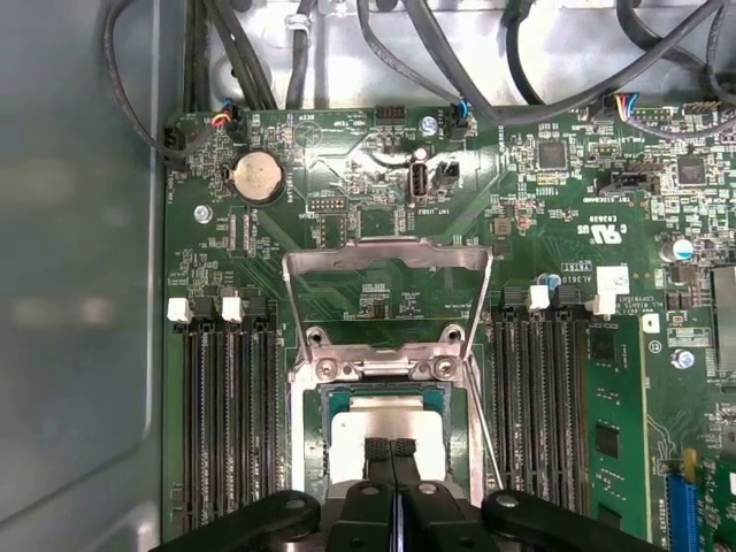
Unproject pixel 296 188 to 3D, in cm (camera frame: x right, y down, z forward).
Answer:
(-2.9, -3.9, 19.0)

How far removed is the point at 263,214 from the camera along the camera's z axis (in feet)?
0.621

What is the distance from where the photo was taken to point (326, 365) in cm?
17.8

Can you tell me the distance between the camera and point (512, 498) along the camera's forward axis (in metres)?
0.107

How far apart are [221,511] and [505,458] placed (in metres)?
0.114

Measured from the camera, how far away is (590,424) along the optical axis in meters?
0.172

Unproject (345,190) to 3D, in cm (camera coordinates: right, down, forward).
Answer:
(-0.8, -3.8, 19.0)

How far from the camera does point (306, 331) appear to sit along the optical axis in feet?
0.604

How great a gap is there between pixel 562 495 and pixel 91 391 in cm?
17.5

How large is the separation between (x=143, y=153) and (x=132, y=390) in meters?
0.091

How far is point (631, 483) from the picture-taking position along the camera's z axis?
0.501 ft

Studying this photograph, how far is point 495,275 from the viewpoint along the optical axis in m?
0.183

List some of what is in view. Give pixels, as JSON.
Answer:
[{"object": "cpu cover", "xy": [385, 254]}]

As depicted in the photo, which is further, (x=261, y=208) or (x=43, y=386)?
(x=261, y=208)

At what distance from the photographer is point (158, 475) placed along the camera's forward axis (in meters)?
0.181

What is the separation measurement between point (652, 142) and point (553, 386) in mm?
111

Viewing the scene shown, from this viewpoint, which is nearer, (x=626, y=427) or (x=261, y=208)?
(x=626, y=427)

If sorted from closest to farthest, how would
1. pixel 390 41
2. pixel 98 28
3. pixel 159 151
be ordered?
pixel 98 28
pixel 159 151
pixel 390 41
